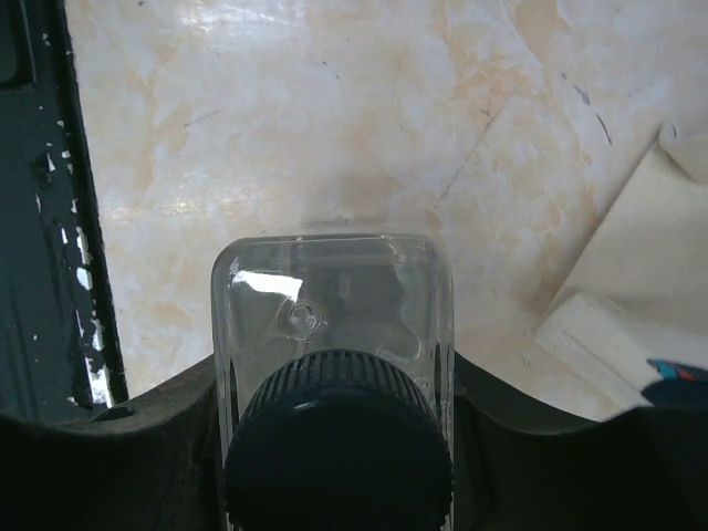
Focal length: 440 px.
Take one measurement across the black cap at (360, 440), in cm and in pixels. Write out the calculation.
Physical size: about 2.0 cm
Opposite edges: (231, 440), (444, 440)
Size in pixels = 444 - 231 = 213 px
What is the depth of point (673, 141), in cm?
23.2
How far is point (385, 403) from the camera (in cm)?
7.0
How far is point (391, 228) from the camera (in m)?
0.240
